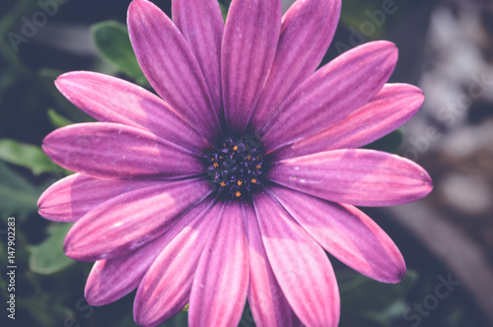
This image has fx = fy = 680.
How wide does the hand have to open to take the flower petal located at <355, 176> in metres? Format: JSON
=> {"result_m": 0.008}
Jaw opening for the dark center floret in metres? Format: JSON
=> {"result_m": 0.010}
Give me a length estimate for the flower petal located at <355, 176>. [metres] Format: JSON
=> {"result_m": 0.023}
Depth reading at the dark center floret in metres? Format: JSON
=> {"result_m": 0.115}
